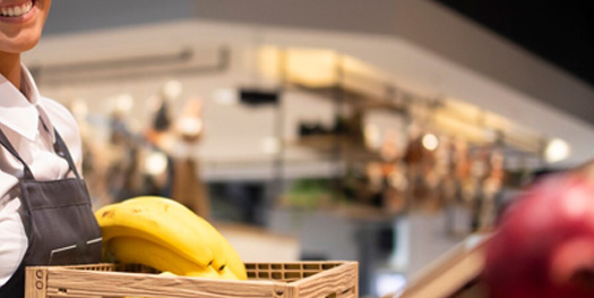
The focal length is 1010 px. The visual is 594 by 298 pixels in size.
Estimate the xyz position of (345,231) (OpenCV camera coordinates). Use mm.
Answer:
(800, 1366, 16941)

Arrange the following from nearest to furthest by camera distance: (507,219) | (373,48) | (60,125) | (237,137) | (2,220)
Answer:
(507,219) → (2,220) → (60,125) → (373,48) → (237,137)

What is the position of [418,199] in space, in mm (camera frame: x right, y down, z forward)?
(1008, 423, 8558)

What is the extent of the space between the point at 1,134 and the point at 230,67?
627 centimetres

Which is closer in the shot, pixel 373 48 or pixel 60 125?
pixel 60 125

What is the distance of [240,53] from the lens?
7.17 metres

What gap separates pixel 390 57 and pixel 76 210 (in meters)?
5.40

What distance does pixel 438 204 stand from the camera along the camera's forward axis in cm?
885

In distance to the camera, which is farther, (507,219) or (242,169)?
(242,169)

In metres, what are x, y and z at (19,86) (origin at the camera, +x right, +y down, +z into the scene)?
(-0.47, -0.10, 1.68)

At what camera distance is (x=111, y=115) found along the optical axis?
7.77 metres

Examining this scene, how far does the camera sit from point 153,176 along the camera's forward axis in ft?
23.8

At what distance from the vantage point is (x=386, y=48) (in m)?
6.43

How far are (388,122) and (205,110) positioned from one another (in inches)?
81.2

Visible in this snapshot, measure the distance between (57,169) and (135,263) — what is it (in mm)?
223

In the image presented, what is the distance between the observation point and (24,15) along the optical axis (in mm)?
1545

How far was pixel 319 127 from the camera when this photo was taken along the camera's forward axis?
27.2ft

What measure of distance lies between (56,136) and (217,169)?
12.5 meters

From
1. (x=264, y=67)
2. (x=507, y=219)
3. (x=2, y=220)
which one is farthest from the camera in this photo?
(x=264, y=67)

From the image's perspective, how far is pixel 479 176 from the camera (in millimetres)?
9350

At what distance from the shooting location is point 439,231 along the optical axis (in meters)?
13.7

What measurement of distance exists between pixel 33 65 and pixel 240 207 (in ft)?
22.7

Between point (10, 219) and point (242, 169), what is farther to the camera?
point (242, 169)
